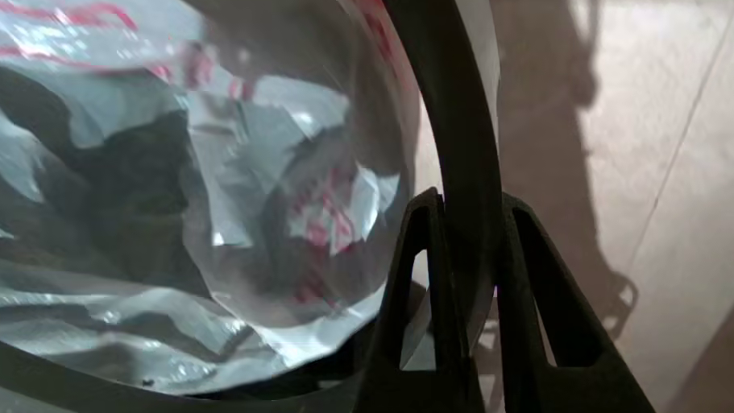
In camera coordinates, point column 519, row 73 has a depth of 0.452 m.
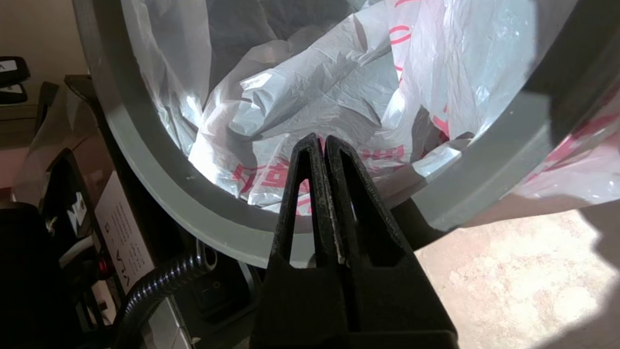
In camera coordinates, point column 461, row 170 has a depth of 0.117 m.
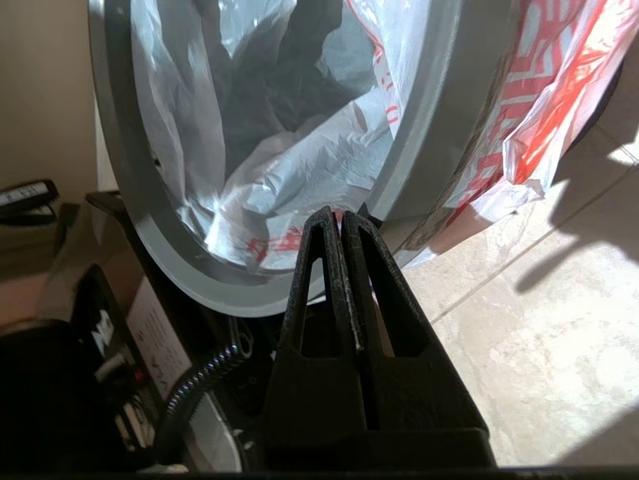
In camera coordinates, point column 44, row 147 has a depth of 1.005 m.
